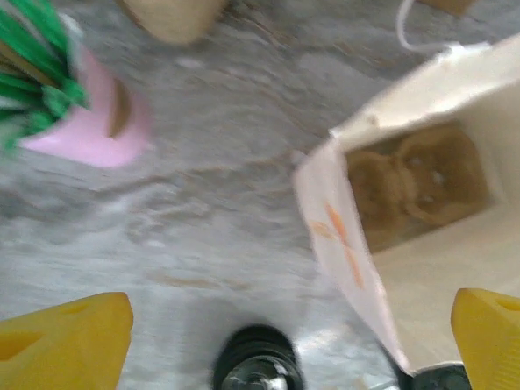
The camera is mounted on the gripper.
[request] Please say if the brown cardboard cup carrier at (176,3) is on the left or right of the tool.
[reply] left
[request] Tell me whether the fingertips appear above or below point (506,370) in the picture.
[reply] above
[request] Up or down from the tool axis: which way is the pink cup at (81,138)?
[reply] down
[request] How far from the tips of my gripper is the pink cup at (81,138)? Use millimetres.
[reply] 278 mm
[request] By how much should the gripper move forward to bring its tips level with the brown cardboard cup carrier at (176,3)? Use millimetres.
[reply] 285 mm
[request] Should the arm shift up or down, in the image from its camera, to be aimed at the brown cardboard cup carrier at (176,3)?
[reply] up
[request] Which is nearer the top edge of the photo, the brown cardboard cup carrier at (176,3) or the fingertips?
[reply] the brown cardboard cup carrier at (176,3)
